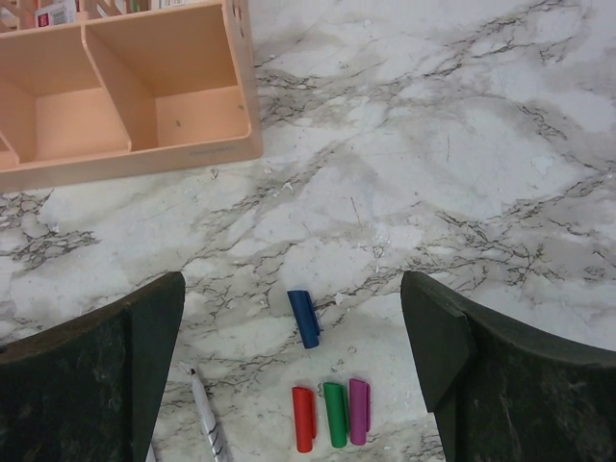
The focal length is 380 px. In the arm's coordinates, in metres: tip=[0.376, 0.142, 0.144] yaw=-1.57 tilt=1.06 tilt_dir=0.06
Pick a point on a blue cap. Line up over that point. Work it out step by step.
Blue cap: pixel (300, 300)
Spot straight below the gripper: (314, 289)
Error right in the picture: about -0.009 m
Error up in the picture: about -0.008 m
Picture right, in the arm's axes = (cos(yaw), sin(yaw)) = (cos(-1.57), sin(-1.57)) = (0.001, -1.000)
Picture up, in the arm's axes = (-sin(yaw), cos(yaw)) = (1.000, 0.001)
Move = error right * picture right + error up * picture up = -0.009 * (0.001, -1.000) + (-0.008) * (1.000, 0.001) = (-0.008, 0.009) m
Goal = tip + move = (0.376, 0.142) + (-0.008, 0.009) = (0.368, 0.151) m
Distance to move = sqrt((-0.008)^2 + 0.009^2) = 0.012 m
Already lined up (within 0.02 m)? 0.012 < 0.02, so yes
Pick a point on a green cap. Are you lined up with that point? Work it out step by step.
Green cap: pixel (337, 401)
Spot straight below the gripper: (314, 289)
Error right in the picture: about 0.015 m
Error up in the picture: about -0.075 m
Picture right, in the arm's axes = (cos(yaw), sin(yaw)) = (cos(-1.57), sin(-1.57)) = (0.001, -1.000)
Picture up, in the arm's axes = (-sin(yaw), cos(yaw)) = (1.000, 0.001)
Move = error right * picture right + error up * picture up = 0.015 * (0.001, -1.000) + (-0.075) * (1.000, 0.001) = (-0.075, -0.015) m
Goal = tip + move = (0.376, 0.142) + (-0.075, -0.015) = (0.301, 0.127) m
Distance to move = sqrt((-0.075)^2 + (-0.015)^2) = 0.076 m
Lined up (within 0.02 m)? 0.076 >= 0.02, so no
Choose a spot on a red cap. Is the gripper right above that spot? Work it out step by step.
Red cap: pixel (304, 413)
Spot straight below the gripper: (314, 289)
Error right in the picture: about -0.007 m
Error up in the picture: about -0.083 m
Picture right, in the arm's axes = (cos(yaw), sin(yaw)) = (cos(-1.57), sin(-1.57)) = (0.001, -1.000)
Picture up, in the arm's axes = (-sin(yaw), cos(yaw)) = (1.000, 0.001)
Move = error right * picture right + error up * picture up = -0.007 * (0.001, -1.000) + (-0.083) * (1.000, 0.001) = (-0.083, 0.007) m
Goal = tip + move = (0.376, 0.142) + (-0.083, 0.007) = (0.293, 0.149) m
Distance to move = sqrt((-0.083)^2 + 0.007^2) = 0.083 m
Lined up (within 0.02 m)? 0.083 >= 0.02, so no
